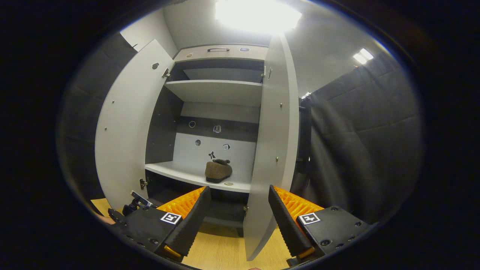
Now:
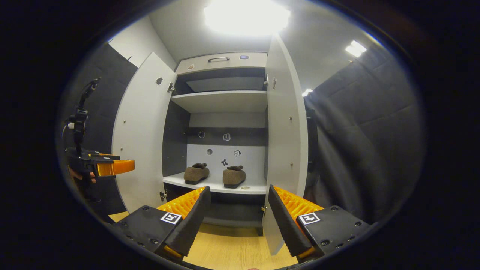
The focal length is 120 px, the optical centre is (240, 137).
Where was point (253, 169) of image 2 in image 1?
[240, 165]
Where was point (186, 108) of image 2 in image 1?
[179, 96]
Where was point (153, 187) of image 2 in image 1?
[134, 173]
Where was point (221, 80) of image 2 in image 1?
[219, 70]
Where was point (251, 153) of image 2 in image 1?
[240, 148]
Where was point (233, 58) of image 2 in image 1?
[233, 49]
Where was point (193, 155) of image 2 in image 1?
[181, 144]
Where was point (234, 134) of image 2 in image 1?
[225, 127]
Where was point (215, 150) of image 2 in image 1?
[204, 142]
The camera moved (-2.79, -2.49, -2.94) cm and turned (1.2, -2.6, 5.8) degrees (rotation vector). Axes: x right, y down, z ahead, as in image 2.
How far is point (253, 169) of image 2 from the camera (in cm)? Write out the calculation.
Same point in image 1: (240, 165)
Lens distortion: too large to triangulate
Depth: about 68.5 cm
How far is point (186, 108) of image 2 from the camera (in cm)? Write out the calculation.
Same point in image 1: (179, 96)
Lens distortion: too large to triangulate
Depth: about 65.9 cm
